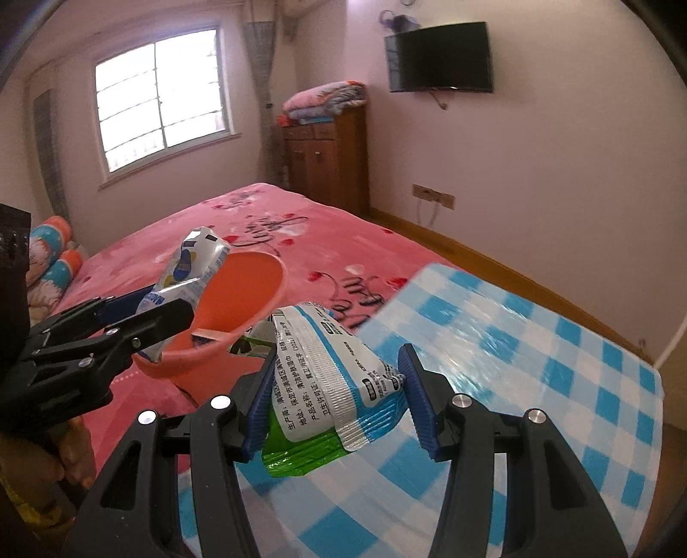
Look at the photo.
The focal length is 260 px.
Measure how far the blue-checked tablecloth seen at column 536, row 365 and the wooden cabinet seen at column 330, row 158 are from each other. Report lengths in meters. A rough figure will do. Digits only. Answer: 2.0
How far does the camera sit from the blue-checked tablecloth seen at column 536, row 365? Report lengths in meters. A rough figure will do. Digits only. Answer: 0.3
1.3 meters: is the wooden cabinet seen at column 330, row 158 farther than that from the camera? (yes/no) Answer: Yes
Measure how much further back the surface at column 406, row 218 is relative to the surface at column 364, row 334. Report lengths in meters. A rough figure will do. Digits only. Answer: 1.6
Which of these is closer to the viewer: the surface at column 415, row 214 or the surface at column 251, row 269? Answer: surface at column 251, row 269
How far back from the lens is the surface at column 291, row 123? Report lengths in meters. A rough figure will do. Digits only. Answer: 2.1
